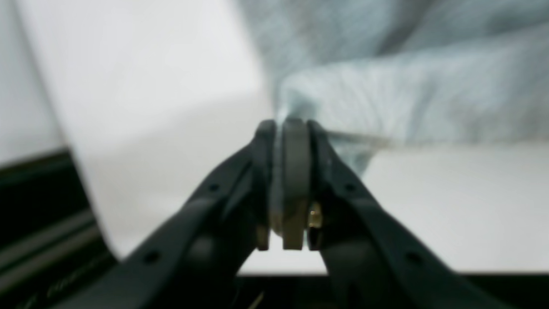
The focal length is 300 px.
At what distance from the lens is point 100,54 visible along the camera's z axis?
11.52 inches

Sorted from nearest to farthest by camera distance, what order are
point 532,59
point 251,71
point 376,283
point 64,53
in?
point 376,283
point 532,59
point 251,71
point 64,53

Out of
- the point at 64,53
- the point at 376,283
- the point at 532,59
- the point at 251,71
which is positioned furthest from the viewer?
the point at 64,53

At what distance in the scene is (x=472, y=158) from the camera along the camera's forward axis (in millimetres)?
178

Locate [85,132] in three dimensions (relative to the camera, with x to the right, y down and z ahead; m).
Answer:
(-0.202, -0.023, 0.331)

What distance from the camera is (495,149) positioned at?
0.563 ft

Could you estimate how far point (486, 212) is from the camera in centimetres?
18.1

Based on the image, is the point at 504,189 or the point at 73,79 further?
the point at 73,79

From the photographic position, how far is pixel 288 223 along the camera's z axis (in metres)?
0.09

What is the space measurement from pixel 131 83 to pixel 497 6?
282 mm

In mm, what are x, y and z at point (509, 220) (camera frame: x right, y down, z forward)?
(143, 40, 175)

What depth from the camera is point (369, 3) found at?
0.599 feet

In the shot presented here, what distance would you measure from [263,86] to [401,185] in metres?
0.12

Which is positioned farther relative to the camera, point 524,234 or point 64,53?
point 64,53

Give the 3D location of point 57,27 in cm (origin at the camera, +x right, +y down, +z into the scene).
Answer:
(-21.7, -12.7, 31.0)

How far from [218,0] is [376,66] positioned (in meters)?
0.13

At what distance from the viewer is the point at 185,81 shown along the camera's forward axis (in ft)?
0.84

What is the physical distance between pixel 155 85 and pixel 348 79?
172mm

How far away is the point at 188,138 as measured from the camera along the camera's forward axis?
0.890 feet

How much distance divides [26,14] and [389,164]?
0.39 m

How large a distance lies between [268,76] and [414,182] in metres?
0.12

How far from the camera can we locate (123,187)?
12.86 inches
